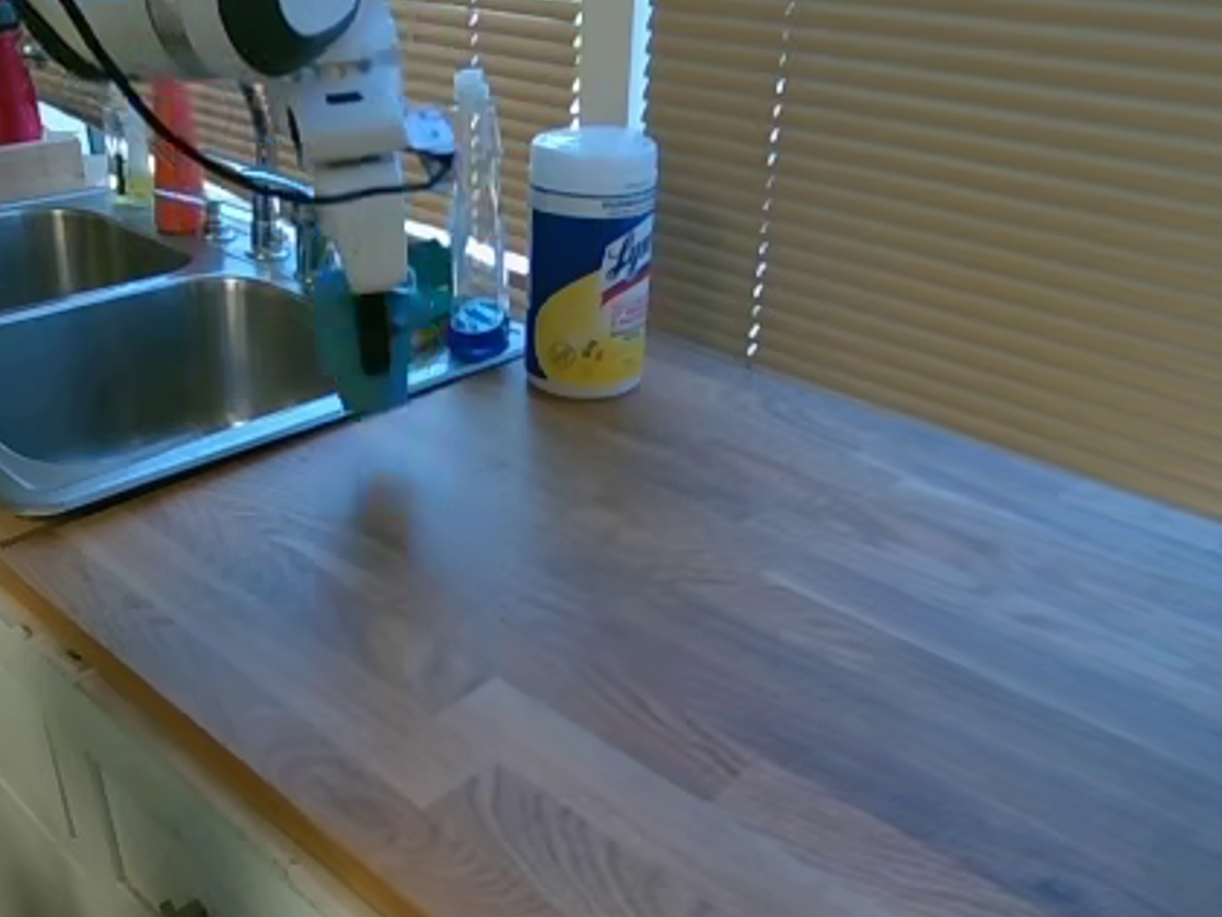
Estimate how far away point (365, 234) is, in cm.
68.1
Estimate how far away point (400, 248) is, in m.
0.690
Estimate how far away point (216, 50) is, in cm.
59.4
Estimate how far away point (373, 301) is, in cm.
79.2
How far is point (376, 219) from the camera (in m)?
0.679
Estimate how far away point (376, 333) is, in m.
0.811
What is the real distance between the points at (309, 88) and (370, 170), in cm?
6.4
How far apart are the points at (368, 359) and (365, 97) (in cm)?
19.7
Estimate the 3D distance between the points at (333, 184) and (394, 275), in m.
0.063
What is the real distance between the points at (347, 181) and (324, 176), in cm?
1.4
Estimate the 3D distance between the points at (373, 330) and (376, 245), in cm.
12.7
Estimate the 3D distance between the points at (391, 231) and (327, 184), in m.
0.045
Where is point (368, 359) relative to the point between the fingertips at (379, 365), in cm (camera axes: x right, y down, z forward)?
-0.7, -0.2, -1.5
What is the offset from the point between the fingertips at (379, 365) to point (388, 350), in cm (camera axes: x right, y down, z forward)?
0.8, -0.8, -1.6
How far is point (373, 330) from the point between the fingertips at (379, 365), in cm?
3.7
